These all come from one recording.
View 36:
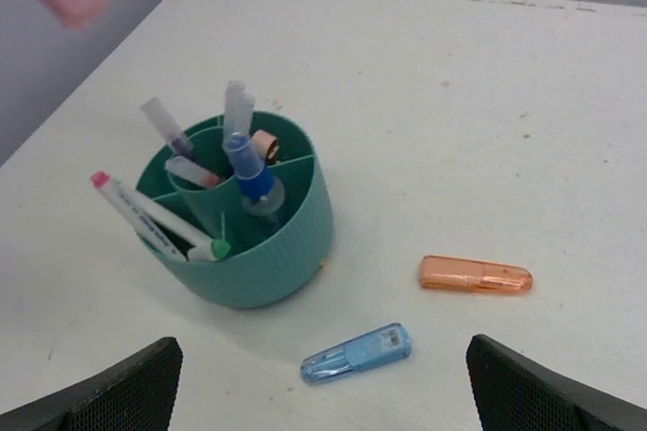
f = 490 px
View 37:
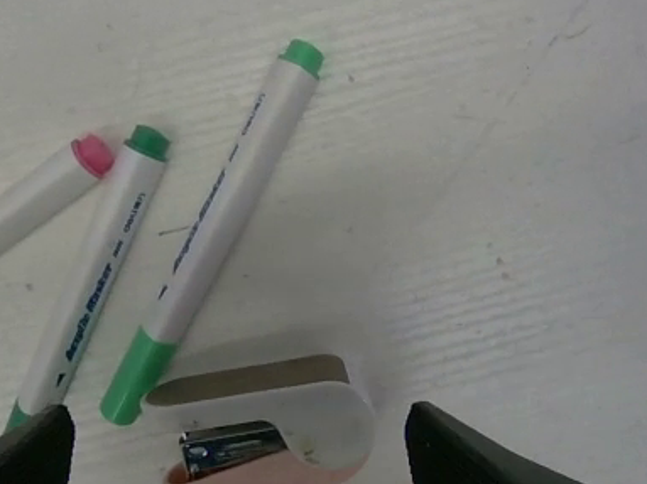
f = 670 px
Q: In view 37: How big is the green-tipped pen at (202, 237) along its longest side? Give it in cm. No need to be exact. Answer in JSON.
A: {"value_cm": 12}
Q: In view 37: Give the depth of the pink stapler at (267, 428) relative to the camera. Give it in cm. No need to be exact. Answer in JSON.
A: {"value_cm": 19}
